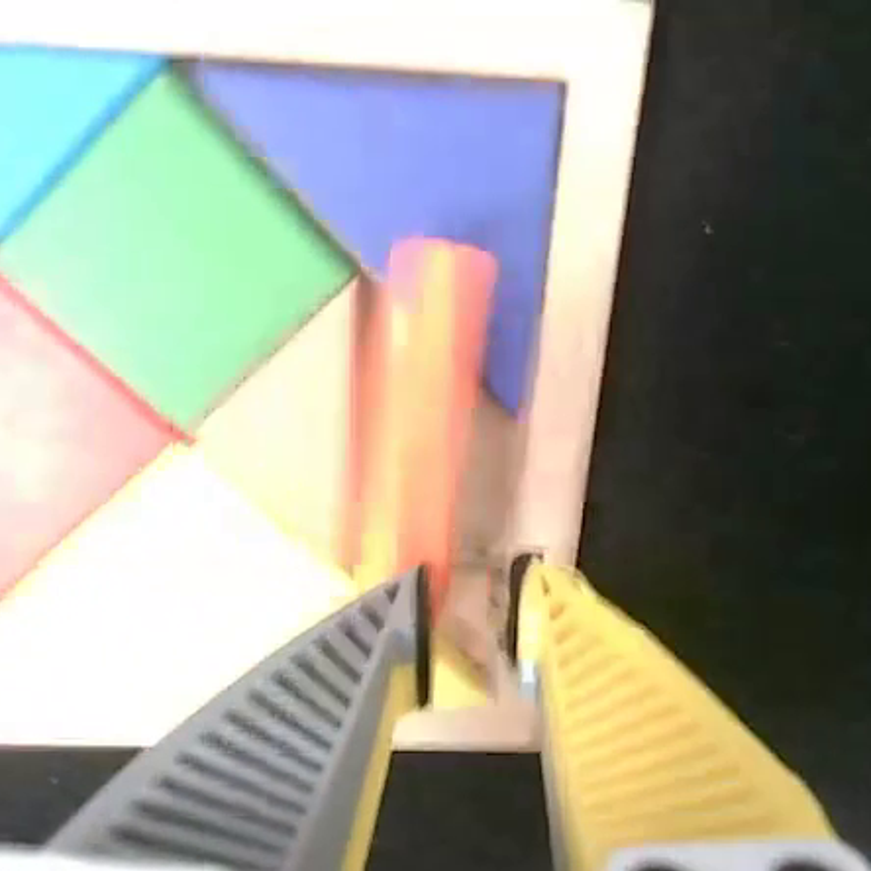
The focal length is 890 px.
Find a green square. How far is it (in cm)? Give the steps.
Location: (165, 254)
Edge pixels: (81, 344), (262, 170)
Size in pixels = sqrt((262 - 81)^2 + (344 - 170)^2) = 251 px
True size ≈ 3.6 cm
Distance = focal length * true size / size in pixels = 890 * 3.6 / 251 = 12.8 cm
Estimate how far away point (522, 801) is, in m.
0.16
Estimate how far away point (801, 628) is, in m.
0.15
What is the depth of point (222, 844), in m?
0.08
